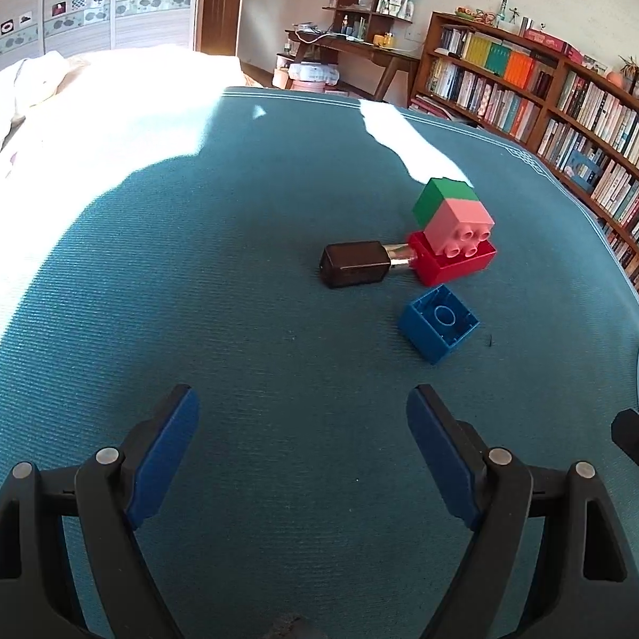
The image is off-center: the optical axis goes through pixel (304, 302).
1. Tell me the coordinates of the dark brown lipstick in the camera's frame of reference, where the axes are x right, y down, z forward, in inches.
(1.1, -0.8, 6.8)
